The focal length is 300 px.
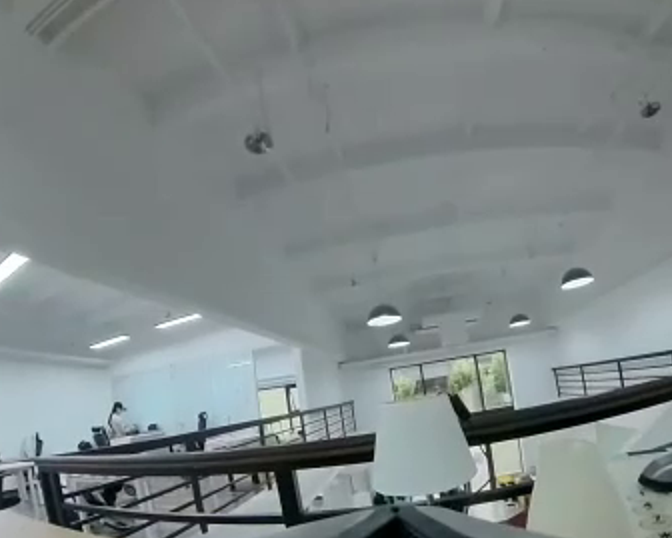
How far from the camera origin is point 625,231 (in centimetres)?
414.2

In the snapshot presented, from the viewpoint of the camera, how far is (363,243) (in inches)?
189.07

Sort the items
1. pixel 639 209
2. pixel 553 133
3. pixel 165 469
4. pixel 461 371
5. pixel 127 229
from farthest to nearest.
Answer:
pixel 461 371, pixel 639 209, pixel 553 133, pixel 127 229, pixel 165 469

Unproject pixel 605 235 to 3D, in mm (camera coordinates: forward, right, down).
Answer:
(4552, 4916, -997)

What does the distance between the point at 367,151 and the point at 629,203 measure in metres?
4.197

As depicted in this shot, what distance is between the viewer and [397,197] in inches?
160.69

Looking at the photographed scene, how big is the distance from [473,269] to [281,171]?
12.190 feet

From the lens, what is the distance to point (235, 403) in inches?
203.14

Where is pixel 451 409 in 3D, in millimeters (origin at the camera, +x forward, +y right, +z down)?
(516, 224, 267)

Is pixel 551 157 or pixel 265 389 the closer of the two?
pixel 551 157

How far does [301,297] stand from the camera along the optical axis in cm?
536.6

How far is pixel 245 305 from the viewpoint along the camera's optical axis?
3796 mm

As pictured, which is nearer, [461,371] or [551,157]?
[551,157]

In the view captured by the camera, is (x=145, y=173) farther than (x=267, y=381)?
No

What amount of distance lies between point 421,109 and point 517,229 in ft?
8.914

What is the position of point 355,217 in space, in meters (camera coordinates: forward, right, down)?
(4.366, 0.255, -0.728)

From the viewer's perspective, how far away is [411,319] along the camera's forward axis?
6.478m

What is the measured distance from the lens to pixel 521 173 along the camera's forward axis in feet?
11.838

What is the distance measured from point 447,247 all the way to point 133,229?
14.255 ft

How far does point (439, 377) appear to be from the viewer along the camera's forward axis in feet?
20.982

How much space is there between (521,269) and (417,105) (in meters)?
4.108

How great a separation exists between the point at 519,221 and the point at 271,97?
3792 millimetres

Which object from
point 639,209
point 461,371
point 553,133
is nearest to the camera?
point 553,133
